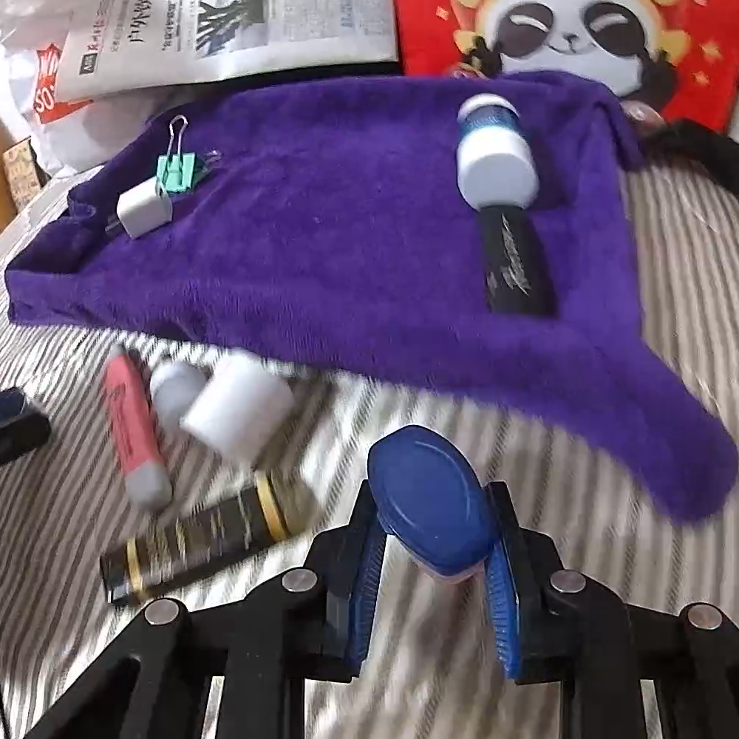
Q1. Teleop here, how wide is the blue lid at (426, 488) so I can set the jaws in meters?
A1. Approximately 0.023 m.

